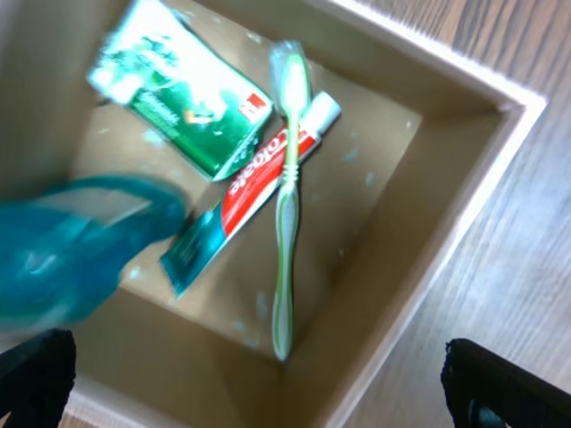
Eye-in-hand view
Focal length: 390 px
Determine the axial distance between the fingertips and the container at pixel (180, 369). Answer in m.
0.078 m

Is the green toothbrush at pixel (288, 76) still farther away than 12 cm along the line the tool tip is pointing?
yes

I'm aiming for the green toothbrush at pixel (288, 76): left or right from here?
right

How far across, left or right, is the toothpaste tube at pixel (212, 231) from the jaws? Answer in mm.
26 mm to the left

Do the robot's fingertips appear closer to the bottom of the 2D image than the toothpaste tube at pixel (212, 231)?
yes

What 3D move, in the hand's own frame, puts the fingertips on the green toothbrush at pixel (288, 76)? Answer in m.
0.018 m to the right, 0.047 m up, 0.155 m forward

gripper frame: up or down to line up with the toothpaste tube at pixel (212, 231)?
down

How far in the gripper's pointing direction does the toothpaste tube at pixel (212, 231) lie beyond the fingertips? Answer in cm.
12.8 cm

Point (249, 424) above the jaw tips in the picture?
no

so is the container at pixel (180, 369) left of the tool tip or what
yes

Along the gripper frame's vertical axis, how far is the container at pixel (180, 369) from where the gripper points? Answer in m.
0.092 m down

